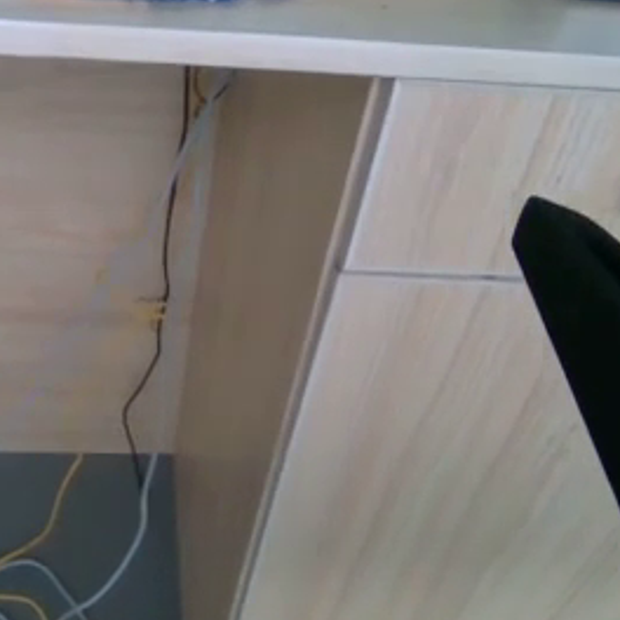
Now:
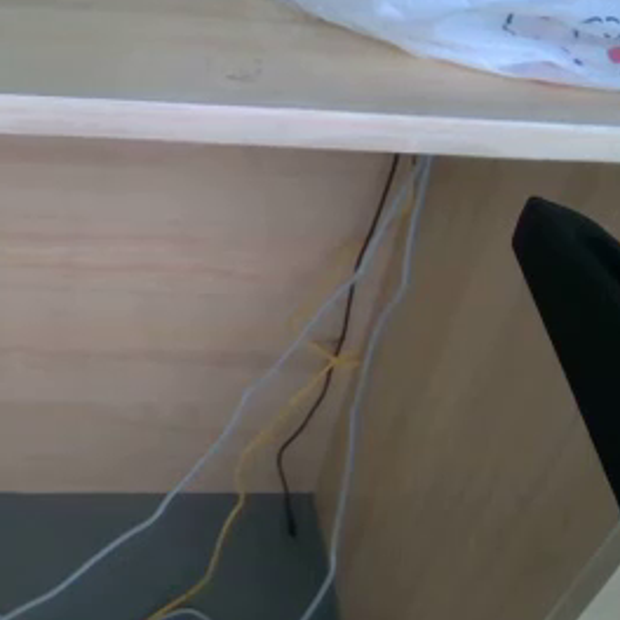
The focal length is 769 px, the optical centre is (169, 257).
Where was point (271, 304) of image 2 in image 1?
[90, 260]
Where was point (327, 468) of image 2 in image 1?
[174, 426]
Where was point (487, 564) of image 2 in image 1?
[227, 496]
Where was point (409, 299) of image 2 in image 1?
[202, 252]
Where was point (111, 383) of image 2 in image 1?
out of view
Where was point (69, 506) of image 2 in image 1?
out of view
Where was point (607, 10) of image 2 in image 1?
out of view
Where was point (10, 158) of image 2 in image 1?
out of view
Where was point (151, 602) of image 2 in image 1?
out of view
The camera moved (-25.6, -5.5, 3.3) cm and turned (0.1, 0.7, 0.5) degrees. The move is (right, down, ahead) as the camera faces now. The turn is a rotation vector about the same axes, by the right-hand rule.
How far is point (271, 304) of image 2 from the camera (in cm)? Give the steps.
Same point in image 1: (90, 260)
Lens distortion: small
Without the rotation = (90, 260) rotated by (-0.1, -0.7, -0.5) degrees = (81, 262)
Parallax in x = 81 − 271 = -190 px
Pixels from centre = 81 − 169 = -88 px
Depth = (focal length × move right − pixels from centre × move ahead) / parallax = (769 × (-25.6) − (-88) × 3.3) / (-190) = (-19686.4 − (-290.4)) / (-190) = -19396 / (-190) = 102.1 cm
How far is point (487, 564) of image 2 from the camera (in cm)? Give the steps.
Same point in image 1: (227, 496)
Lens distortion: small
Without the rotation = (227, 496) rotated by (-0.1, -0.7, -0.5) degrees = (220, 497)
Parallax in x = 220 − 487 = -267 px
Pixels from centre = 220 − 169 = 51 px
Depth = (focal length × move right − pixels from centre × move ahead) / parallax = (769 × (-25.6) − 51 × 3.3) / (-267) = (-19686.4 − 168.3) / (-267) = -19854.7 / (-267) = 74.4 cm
